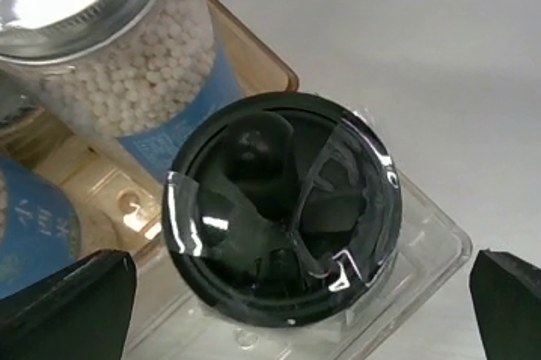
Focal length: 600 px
(1) the short black-topped jar, width
Report lengths in metres.
Solution: 0.060m
